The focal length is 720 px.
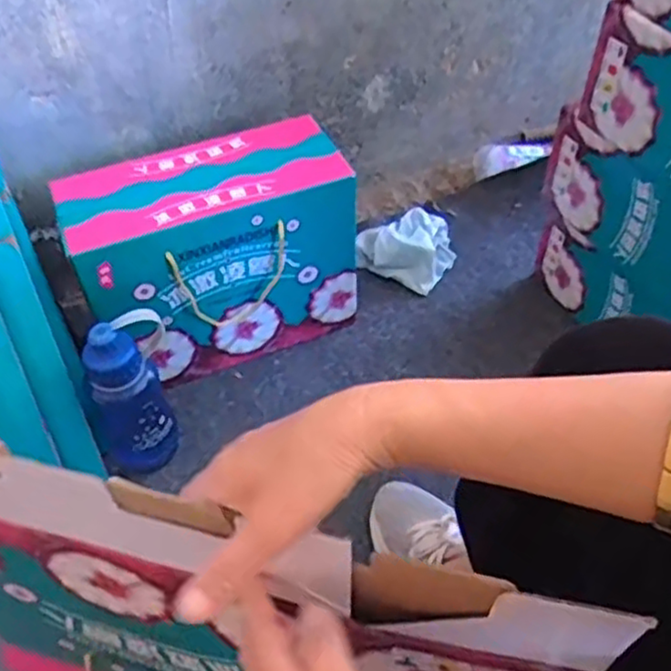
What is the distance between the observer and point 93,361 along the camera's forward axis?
75.5cm

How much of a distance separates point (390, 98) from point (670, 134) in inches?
19.08

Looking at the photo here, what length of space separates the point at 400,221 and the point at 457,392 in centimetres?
86.1

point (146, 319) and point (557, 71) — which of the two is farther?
point (557, 71)

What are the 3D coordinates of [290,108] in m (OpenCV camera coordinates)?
(-0.065, -0.329, 1.037)

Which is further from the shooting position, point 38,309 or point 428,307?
point 428,307

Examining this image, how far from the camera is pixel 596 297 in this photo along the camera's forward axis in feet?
3.19

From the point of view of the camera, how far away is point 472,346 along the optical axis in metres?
1.03

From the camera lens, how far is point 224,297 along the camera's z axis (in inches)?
35.61

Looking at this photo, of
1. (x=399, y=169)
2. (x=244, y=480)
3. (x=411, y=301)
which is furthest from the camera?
(x=399, y=169)

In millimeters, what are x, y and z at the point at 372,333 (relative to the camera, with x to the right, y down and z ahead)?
(54, -3, 1040)

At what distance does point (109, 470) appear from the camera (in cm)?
87.1

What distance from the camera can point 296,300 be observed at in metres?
0.97

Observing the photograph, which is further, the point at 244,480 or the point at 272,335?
the point at 272,335

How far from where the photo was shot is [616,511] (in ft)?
1.05

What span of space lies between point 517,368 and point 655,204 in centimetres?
31.1

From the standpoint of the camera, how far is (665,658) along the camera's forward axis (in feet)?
1.33

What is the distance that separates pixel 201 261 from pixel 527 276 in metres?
0.52

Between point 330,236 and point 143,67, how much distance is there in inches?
12.29

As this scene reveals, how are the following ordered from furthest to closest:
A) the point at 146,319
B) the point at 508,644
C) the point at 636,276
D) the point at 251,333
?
1. the point at 251,333
2. the point at 636,276
3. the point at 146,319
4. the point at 508,644

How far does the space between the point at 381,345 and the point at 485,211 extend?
328 mm

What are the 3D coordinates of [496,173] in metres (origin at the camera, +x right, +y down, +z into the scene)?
(0.274, -0.275, 1.219)

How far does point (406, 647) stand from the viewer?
16.19 inches
